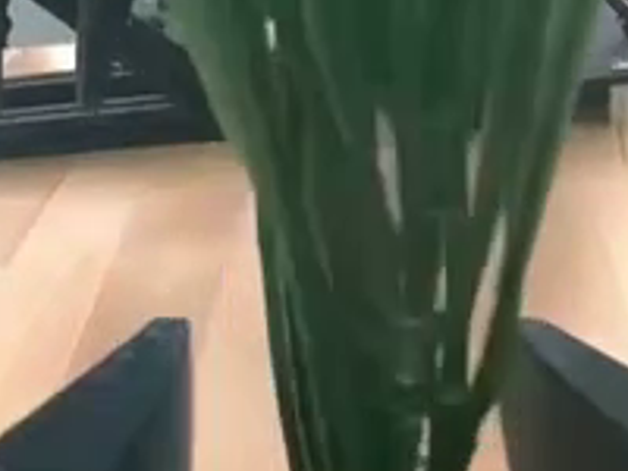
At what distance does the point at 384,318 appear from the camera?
86 millimetres

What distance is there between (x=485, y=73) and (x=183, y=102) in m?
0.425

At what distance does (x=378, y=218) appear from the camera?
8.3cm

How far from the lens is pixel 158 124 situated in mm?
495

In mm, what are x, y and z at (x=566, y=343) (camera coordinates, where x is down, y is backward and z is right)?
(10, -96, 24)

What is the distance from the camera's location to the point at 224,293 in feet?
1.220

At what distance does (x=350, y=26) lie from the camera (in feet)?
0.251

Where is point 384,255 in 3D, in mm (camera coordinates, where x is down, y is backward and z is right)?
(2, -84, 6)

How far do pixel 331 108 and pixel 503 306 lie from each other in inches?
0.93

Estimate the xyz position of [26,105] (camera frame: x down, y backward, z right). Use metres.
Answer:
(-0.070, -0.528, -0.154)

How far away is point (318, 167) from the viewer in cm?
8.1

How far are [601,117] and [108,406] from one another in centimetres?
41.3

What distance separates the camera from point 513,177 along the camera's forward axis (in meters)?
0.082

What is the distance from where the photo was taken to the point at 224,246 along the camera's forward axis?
1.320ft

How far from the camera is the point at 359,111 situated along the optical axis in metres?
0.079
